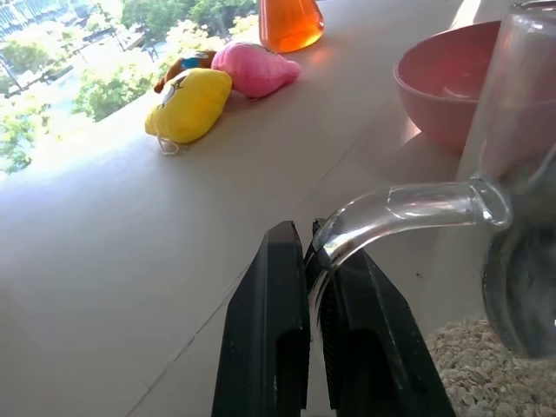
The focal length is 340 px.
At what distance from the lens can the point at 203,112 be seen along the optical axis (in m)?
0.349

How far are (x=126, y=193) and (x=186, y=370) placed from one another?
0.679ft

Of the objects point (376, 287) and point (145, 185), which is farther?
point (145, 185)

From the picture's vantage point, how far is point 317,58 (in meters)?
0.444

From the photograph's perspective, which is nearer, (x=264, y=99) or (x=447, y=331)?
(x=447, y=331)

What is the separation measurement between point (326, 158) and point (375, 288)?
8.34 inches

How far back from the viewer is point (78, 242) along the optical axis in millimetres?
285

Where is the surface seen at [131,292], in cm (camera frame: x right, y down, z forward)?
(-9.7, 5.4, 22.3)

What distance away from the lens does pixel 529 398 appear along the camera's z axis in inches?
4.60

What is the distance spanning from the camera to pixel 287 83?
0.402 m

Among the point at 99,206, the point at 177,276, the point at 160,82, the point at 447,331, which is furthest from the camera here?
the point at 160,82

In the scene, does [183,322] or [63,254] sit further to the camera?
[63,254]

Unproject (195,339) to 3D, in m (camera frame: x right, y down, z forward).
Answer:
(-0.045, 0.069, 0.183)

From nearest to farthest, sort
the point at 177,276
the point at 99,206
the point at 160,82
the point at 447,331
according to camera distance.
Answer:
the point at 447,331, the point at 177,276, the point at 99,206, the point at 160,82

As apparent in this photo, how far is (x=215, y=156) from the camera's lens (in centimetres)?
32.6

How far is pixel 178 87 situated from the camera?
34.5 centimetres

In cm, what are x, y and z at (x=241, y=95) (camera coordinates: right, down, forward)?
(-4.7, -14.2, 41.8)

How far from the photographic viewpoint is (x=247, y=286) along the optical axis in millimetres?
71

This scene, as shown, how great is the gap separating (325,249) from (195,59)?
1.306ft

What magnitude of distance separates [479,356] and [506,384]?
0.012 metres

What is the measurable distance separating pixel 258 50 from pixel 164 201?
19.7 cm

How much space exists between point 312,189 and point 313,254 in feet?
0.559

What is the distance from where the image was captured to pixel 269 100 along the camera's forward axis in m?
0.388
